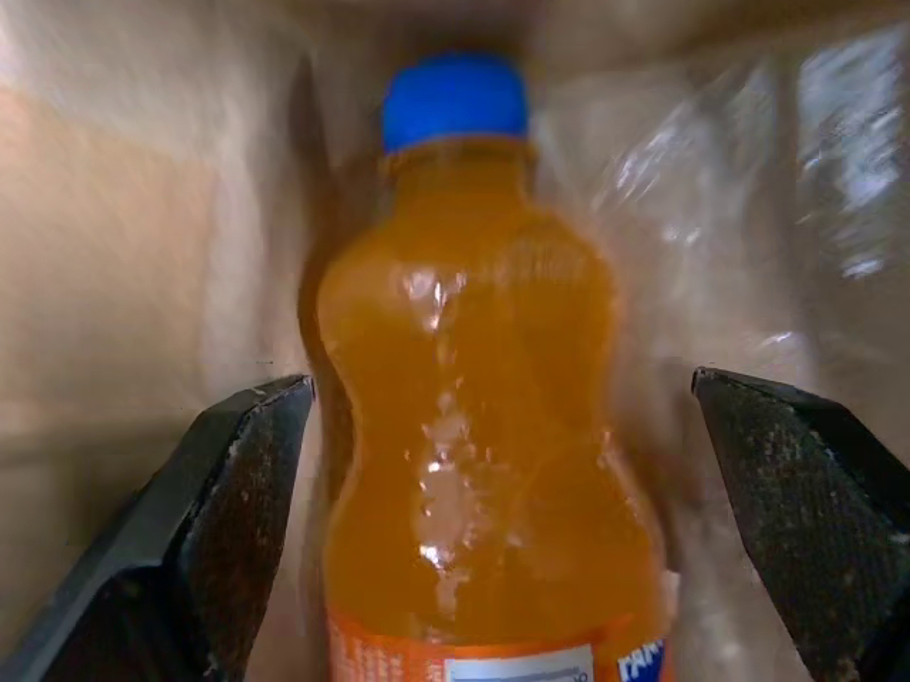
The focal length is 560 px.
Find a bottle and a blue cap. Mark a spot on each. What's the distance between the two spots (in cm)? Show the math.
Bottle: at (494, 553), depth ≈ 8.1 cm
Blue cap: at (450, 95), depth ≈ 9.3 cm
Offset across the image ≈ 7.2 cm
Depth offset = 9.3 − 8.1 = 1.2 cm
Straight-line distance = √(offset across the image² + depth offset²) = √(7.2² + 1.2²) = 7.3 cm
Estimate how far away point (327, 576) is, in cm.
9.5
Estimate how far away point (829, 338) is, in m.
0.106
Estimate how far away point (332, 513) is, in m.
0.100
